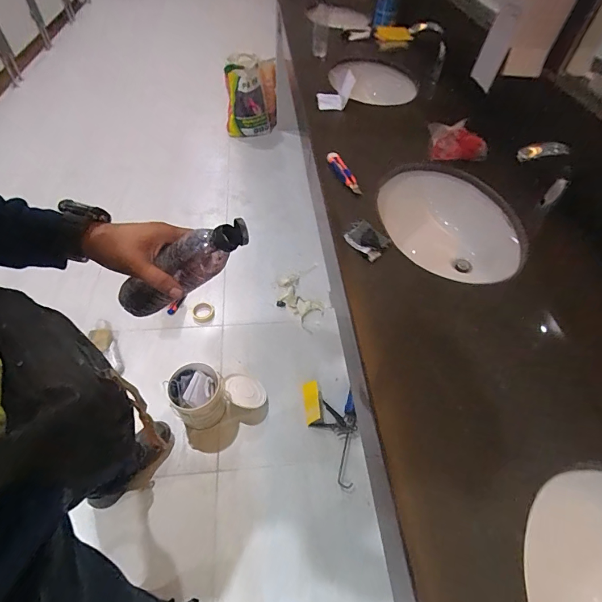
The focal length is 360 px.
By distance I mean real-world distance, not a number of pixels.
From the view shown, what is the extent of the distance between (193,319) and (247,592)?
1.030 m

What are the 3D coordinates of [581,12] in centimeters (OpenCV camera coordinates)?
(71.5, -73.4, 91.8)

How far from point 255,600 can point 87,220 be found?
1173 mm

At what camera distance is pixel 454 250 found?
1069 millimetres

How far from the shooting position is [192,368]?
1300mm

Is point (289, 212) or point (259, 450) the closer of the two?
point (259, 450)

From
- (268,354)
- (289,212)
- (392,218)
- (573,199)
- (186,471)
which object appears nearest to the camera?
(573,199)

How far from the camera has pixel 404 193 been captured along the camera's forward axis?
3.634 feet

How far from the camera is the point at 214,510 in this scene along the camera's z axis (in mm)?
1211

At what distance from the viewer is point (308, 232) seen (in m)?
2.076

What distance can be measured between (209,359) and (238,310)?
0.925 ft

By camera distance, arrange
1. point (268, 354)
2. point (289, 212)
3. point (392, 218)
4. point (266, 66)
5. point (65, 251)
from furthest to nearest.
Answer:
point (266, 66), point (289, 212), point (268, 354), point (392, 218), point (65, 251)

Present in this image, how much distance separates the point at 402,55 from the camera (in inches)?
55.62

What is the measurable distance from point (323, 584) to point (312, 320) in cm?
97.1

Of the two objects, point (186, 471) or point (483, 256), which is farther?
point (186, 471)

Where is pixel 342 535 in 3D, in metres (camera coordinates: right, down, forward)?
(0.131, 0.745, 1.147)

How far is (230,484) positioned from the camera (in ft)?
4.145

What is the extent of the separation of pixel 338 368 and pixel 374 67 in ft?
4.223

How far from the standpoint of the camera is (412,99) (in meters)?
1.452

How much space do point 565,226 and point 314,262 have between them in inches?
48.08

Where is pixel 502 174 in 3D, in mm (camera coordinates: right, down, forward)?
(524, -329, 938)

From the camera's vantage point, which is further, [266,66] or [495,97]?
[266,66]

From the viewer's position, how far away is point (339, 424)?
1.369 m
